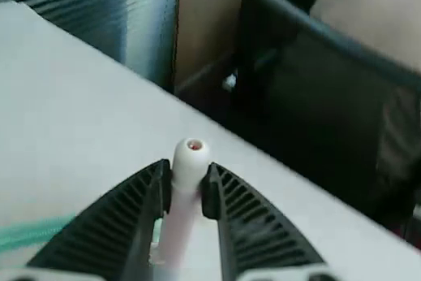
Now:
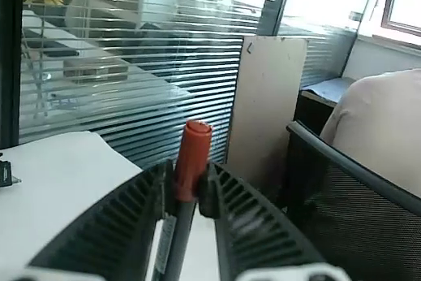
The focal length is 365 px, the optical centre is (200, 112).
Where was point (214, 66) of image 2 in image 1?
out of view
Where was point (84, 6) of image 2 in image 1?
out of view
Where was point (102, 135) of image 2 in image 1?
[32, 5]
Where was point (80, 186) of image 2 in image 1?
[15, 63]
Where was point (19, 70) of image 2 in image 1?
out of view
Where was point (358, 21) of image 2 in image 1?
out of view
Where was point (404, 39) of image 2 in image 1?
out of view
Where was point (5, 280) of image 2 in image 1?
on the gripper
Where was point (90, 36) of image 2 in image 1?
out of view
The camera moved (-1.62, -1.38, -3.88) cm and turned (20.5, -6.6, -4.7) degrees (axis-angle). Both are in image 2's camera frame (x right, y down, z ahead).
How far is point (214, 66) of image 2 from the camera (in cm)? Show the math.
Same point in image 1: out of view, so can't triangulate
Estimated depth ≈ 117.0 cm
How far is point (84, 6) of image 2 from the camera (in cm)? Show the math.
Same point in image 1: out of view, so can't triangulate
Estimated depth ≈ 78.2 cm
